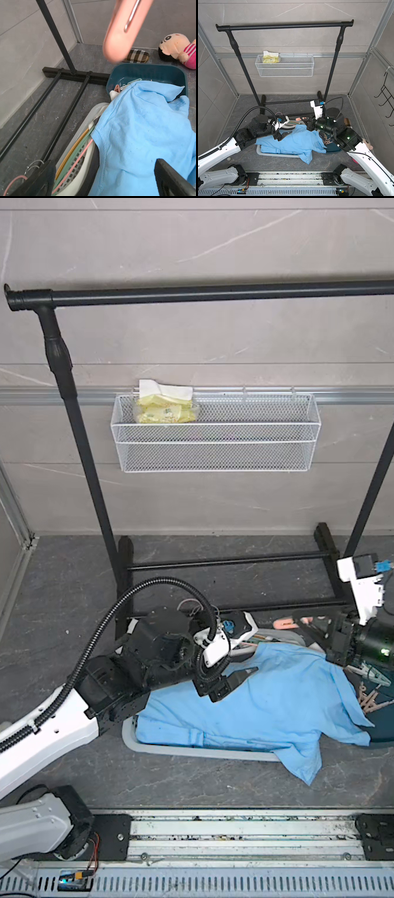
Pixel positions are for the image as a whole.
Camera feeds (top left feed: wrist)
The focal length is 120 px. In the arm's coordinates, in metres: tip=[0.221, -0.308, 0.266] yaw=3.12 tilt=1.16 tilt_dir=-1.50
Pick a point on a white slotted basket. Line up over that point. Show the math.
White slotted basket: at (79, 164)
Spot straight below the gripper: (120, 184)
Error right in the picture ≈ -0.087 m
Error up in the picture ≈ 0.038 m
Picture right, in the arm's axes = (cos(yaw), sin(yaw)) = (cos(3.12), sin(3.12)) = (-1.000, 0.022)
Picture up, in the arm's axes = (-sin(yaw), cos(yaw)) = (-0.022, -1.000)
Move = error right * picture right + error up * picture up = -0.087 * (-1.000, 0.022) + 0.038 * (-0.022, -1.000) = (0.086, -0.040) m
New position = tip + move = (0.221, -0.308) + (0.086, -0.040) = (0.307, -0.348) m
Distance to move = sqrt(0.086^2 + (-0.040)^2) = 0.095 m
Lined up already (within 0.02 m)? 0.095 >= 0.02, so no
